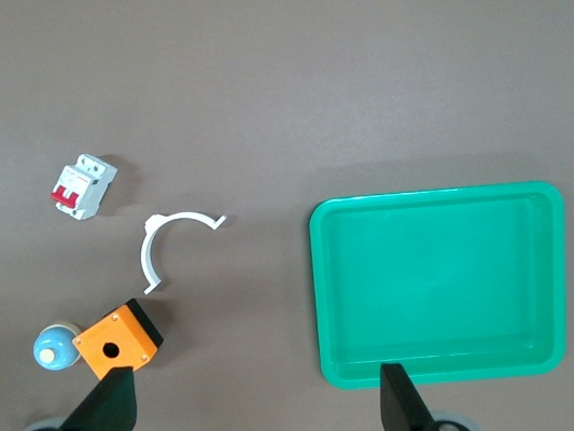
Question: Where along the depth axis is the green tray located at [436, 281], counting from the camera? Don't guess: give absent if it isn't shown.
Answer: Around 57.9cm.

